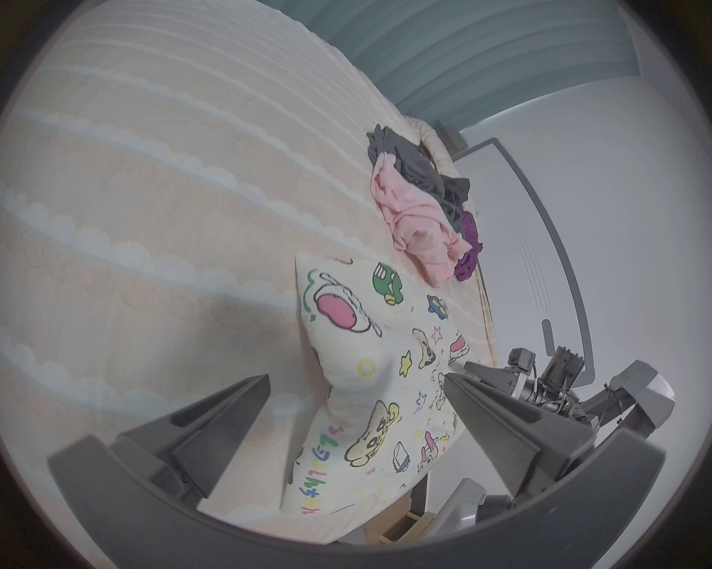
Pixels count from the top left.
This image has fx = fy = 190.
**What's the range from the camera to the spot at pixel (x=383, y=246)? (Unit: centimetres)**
26.0 cm

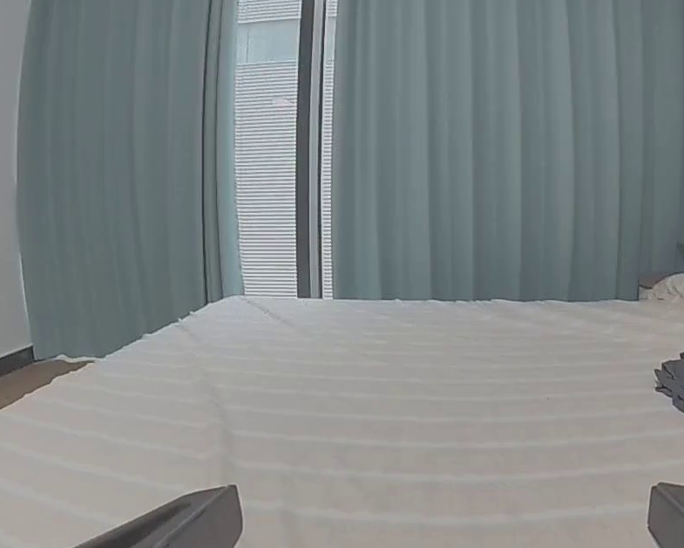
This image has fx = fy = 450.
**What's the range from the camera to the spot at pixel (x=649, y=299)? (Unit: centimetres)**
133.2 cm

